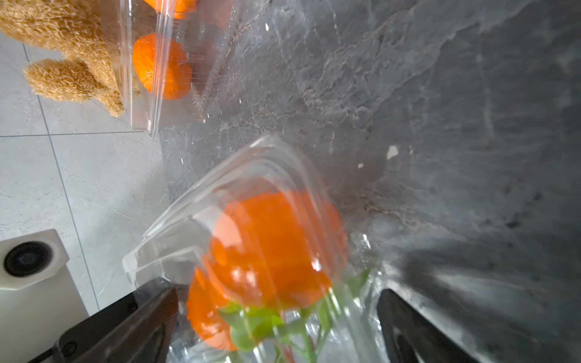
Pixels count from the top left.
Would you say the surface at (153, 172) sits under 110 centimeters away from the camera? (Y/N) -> Y
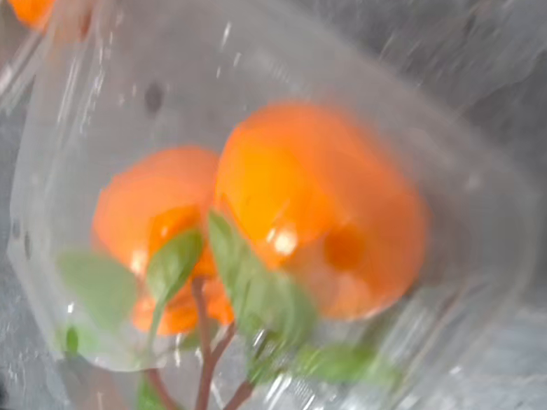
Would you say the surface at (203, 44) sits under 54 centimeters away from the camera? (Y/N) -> Y
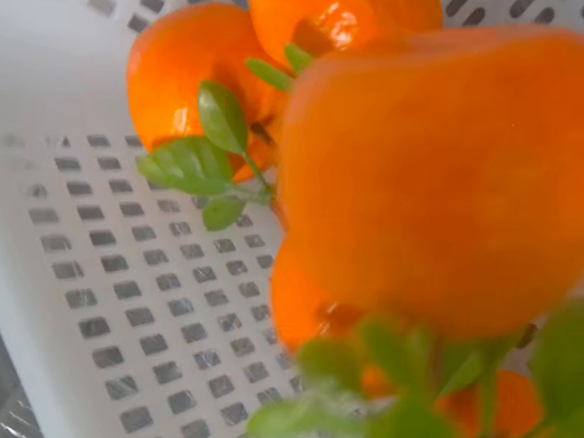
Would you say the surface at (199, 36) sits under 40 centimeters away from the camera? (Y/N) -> Y
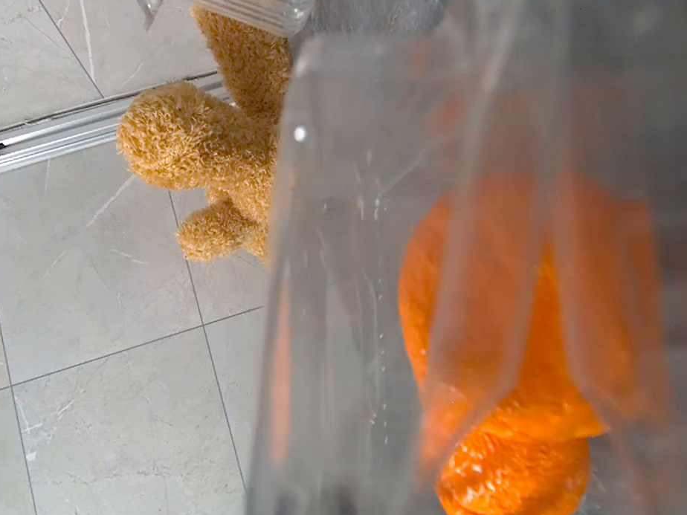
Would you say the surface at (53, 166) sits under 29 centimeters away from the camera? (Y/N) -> N
